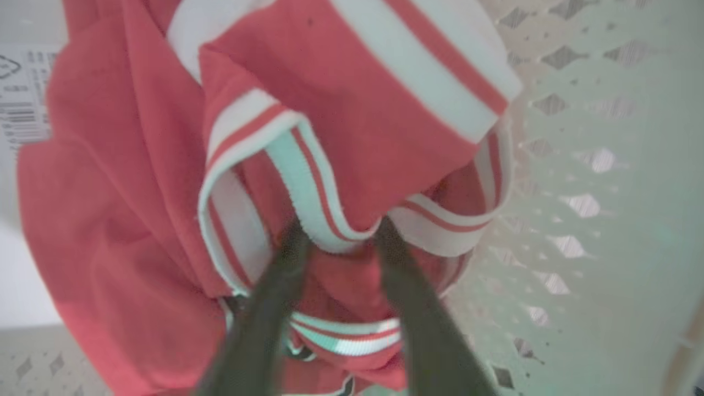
> depth from camera for the surface at [476, 295]
Use a full sentence.
From the lens, the surface at [476, 295] is about 0.292 m away.
